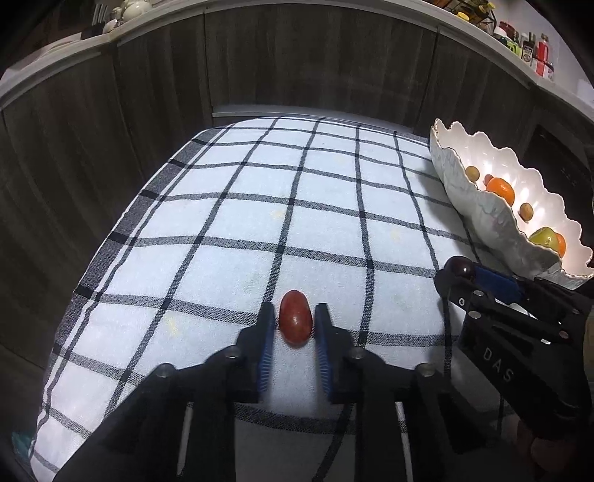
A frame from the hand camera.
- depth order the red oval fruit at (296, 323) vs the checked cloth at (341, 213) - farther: The checked cloth.
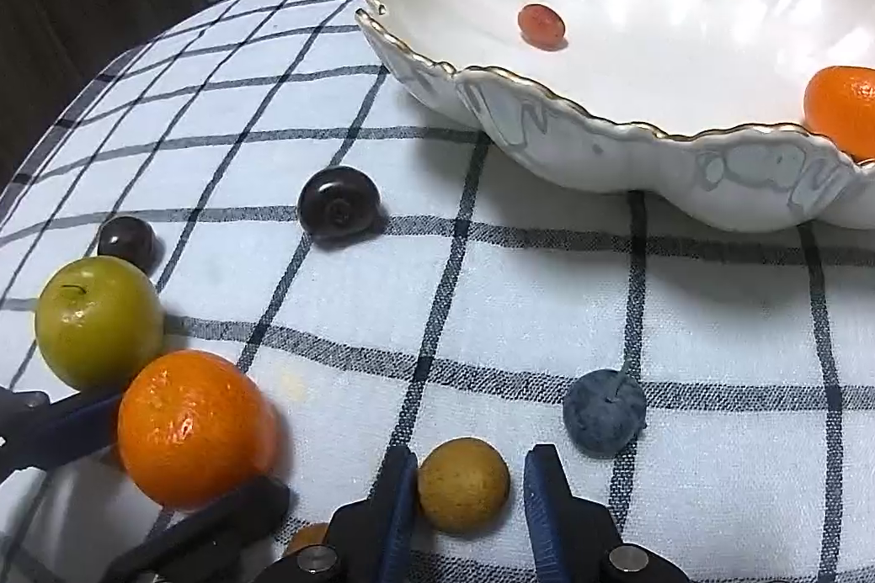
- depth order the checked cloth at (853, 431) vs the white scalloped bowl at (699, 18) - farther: The white scalloped bowl.
